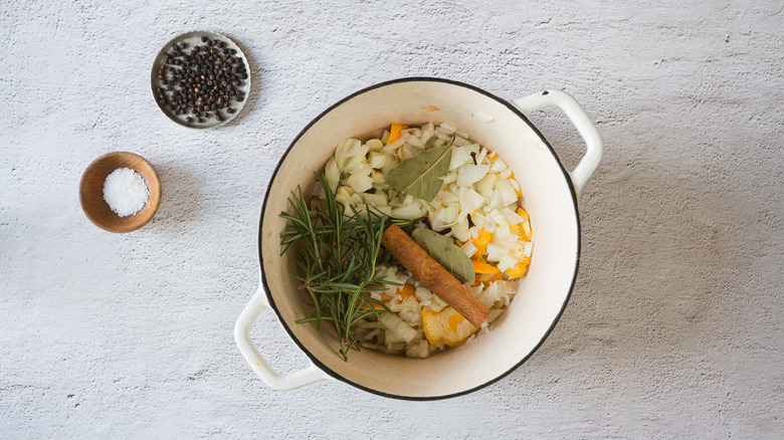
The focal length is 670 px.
Question: If I'm looking through this camera, how far away is the small speckled bowl at (192, 43)? Give it in millimetres. Reply in plain English.
Answer: Judging by eye, the small speckled bowl at (192, 43) is 538 millimeters from the camera.

Question: If I'm looking through this camera, how far away is the rosemary sprig at (337, 260)? Give it in millimetres. Reply in plain English.
Answer: Judging by eye, the rosemary sprig at (337, 260) is 471 millimeters from the camera.

Question: If I'm looking through this camera, how far away is the white enameled pot at (536, 199)? Give it in millimetres. Reply in plain English.
Answer: Judging by eye, the white enameled pot at (536, 199) is 483 millimeters from the camera.

Question: If I'm looking through this camera, how far away is the wooden bowl at (101, 204)? Give it in millimetres. Reply in plain English.
Answer: Judging by eye, the wooden bowl at (101, 204) is 534 millimeters from the camera.

Question: If I'm looking through this camera, how far away is the surface at (108, 352)? Give it in millimetres. Reply in plain English.
Answer: Judging by eye, the surface at (108, 352) is 549 millimeters from the camera.

